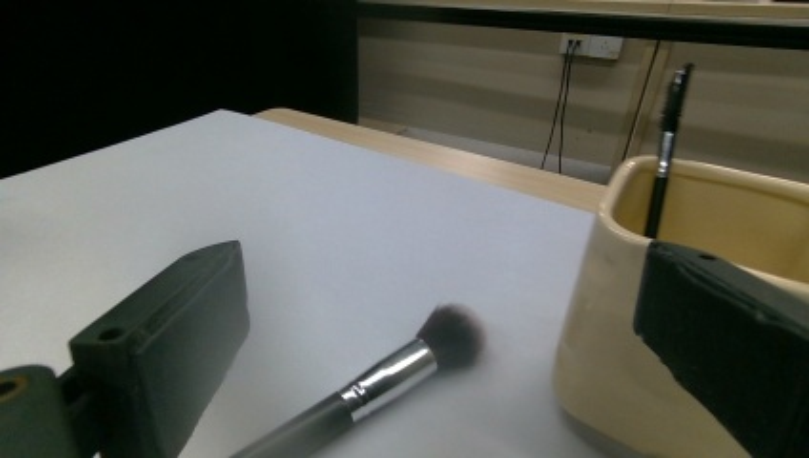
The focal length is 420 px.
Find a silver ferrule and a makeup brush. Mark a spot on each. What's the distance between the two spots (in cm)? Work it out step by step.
Silver ferrule: pixel (409, 367), depth ≈ 20.9 cm
Makeup brush: pixel (445, 348), depth ≈ 21.6 cm
Gap across the image ≈ 2.0 cm
Depth gap = 21.6 - 20.9 = 0.7 cm
Distance = √(gap across the image² + depth gap²) = √(2.0² + 0.7²) = 2.1 cm
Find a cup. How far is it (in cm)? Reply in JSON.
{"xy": [733, 210], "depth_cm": 18.3}
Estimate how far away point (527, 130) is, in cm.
148.1
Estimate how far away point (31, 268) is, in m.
0.31
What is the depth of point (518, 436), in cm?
19.2
